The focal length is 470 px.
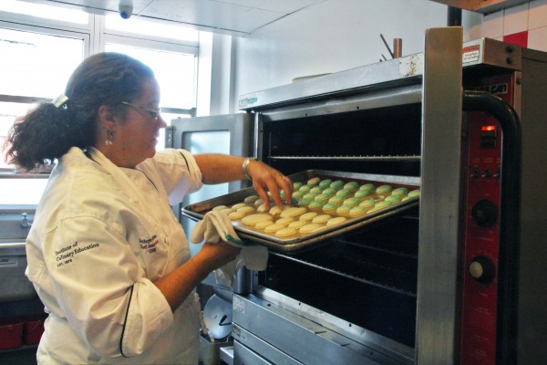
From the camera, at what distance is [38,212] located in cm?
128

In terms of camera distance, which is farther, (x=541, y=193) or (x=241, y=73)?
(x=241, y=73)

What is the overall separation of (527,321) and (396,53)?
0.97m

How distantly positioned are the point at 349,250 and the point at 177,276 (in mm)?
778

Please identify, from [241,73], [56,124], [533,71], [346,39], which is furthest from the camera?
[241,73]

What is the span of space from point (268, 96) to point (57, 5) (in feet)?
6.74

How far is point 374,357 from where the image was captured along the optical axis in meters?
1.28

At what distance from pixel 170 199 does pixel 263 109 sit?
52 cm

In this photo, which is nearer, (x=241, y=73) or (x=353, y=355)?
(x=353, y=355)

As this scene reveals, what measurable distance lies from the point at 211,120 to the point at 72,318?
142 centimetres

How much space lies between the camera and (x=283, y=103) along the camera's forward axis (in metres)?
1.72

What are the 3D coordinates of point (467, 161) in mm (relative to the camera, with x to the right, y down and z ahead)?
(456, -48, 1096)

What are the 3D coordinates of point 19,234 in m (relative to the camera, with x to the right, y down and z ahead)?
(-2.12, 0.43, 3.88)

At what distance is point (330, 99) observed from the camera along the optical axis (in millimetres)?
1514

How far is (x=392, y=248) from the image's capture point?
64.0 inches

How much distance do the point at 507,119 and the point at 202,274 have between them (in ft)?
2.79

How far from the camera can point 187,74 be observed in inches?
185

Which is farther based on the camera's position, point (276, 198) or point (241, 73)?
point (241, 73)

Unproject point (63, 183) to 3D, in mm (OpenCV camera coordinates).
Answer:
(-558, 4, 1235)

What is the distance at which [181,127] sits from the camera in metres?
2.83

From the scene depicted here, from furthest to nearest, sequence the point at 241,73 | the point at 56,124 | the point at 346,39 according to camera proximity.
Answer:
the point at 241,73 → the point at 346,39 → the point at 56,124

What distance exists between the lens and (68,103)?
133 centimetres

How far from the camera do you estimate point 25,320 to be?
3.71 metres
